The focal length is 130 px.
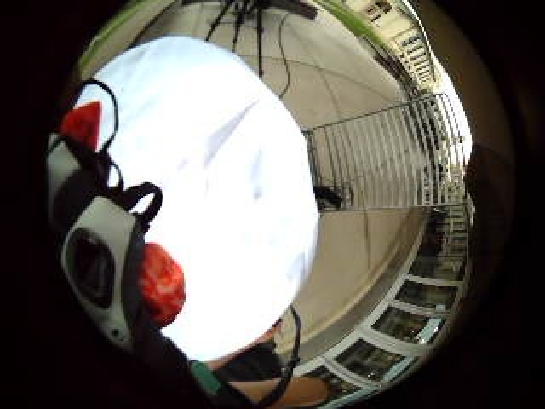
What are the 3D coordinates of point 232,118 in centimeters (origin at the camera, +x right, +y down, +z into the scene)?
(-6.0, -10.7, 15.2)

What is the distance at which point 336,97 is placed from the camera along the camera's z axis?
1152 millimetres

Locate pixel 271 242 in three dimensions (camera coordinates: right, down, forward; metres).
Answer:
(-0.006, 0.058, 0.157)

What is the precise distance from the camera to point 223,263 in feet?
0.44

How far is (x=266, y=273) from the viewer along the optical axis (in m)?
0.16

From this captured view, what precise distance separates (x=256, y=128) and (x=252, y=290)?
219 millimetres

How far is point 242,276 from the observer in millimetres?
143

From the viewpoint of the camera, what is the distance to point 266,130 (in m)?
0.16

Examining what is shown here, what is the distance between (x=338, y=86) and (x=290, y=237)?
1.97m

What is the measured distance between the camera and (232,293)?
0.14 metres

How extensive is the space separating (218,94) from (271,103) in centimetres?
8.2

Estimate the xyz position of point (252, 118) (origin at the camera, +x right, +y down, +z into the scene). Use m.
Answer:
(-0.033, -0.109, 0.159)

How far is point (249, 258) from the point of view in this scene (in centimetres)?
14.6

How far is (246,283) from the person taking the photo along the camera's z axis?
0.14 m

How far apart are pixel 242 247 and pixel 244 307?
9.8cm

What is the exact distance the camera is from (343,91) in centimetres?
122.2

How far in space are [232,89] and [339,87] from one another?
185.6 cm

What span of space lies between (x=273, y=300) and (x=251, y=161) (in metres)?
0.21
